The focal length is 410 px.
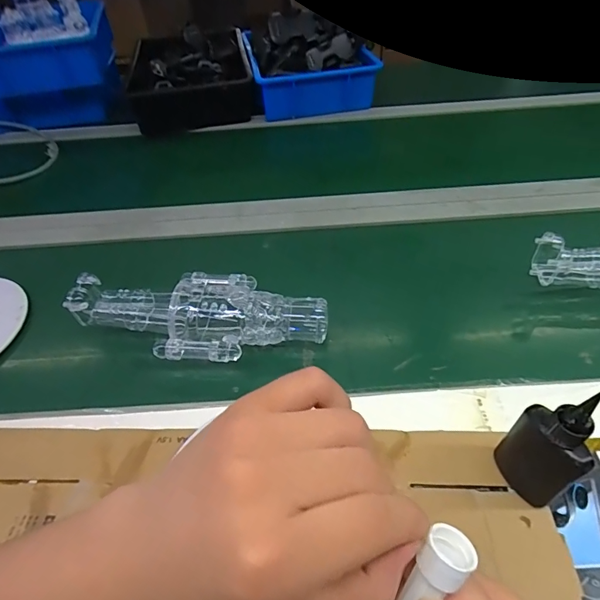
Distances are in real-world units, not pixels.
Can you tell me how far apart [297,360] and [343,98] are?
0.659 meters

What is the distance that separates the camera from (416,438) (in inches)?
15.90

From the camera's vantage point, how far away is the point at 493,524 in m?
0.349

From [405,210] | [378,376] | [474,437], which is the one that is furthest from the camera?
[405,210]

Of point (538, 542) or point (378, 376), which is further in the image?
point (378, 376)

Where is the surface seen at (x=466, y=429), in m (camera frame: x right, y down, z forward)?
(0.165, 0.128, 0.409)

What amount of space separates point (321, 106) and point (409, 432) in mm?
741

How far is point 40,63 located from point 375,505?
3.419ft

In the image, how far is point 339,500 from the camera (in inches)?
5.89

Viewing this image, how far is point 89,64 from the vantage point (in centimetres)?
84.0

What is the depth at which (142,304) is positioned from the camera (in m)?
0.502

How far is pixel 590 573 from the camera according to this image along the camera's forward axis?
1.064ft

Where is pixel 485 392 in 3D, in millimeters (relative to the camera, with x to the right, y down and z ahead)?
(195, 98, 435)

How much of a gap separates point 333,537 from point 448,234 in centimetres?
55.3

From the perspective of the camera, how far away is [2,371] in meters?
0.514

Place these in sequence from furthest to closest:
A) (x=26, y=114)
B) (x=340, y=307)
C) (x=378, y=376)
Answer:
(x=26, y=114) → (x=340, y=307) → (x=378, y=376)

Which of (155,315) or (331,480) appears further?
(155,315)

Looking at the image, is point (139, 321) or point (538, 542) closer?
point (538, 542)

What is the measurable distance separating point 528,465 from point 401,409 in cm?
12.1

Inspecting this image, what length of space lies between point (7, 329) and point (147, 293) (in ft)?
0.651

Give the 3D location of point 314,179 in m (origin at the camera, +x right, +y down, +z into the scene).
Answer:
(0.037, -0.306, 1.051)

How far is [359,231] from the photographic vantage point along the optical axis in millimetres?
602

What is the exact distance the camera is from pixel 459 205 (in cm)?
67.0
